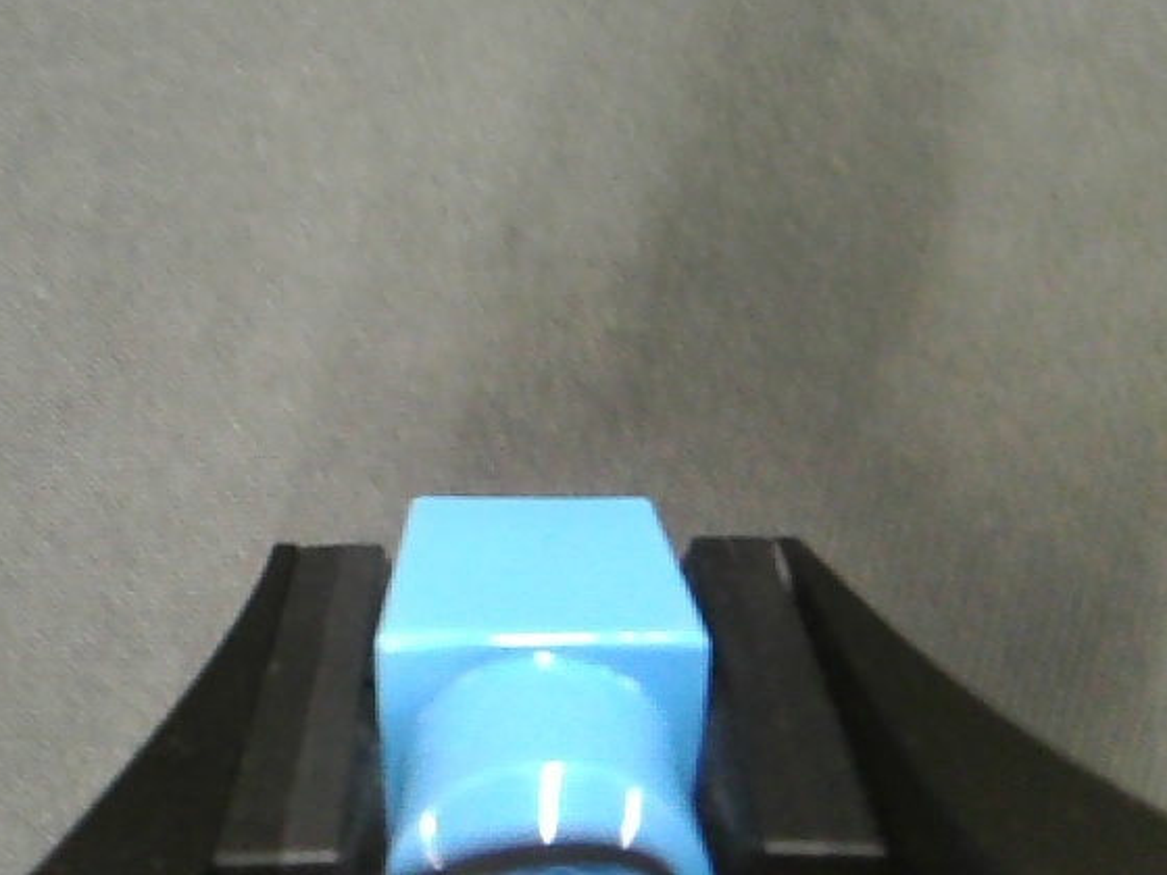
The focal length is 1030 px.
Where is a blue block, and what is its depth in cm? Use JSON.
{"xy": [534, 596], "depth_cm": 9.4}
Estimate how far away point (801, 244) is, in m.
0.224
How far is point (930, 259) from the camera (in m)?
0.222
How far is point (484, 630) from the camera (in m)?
0.089
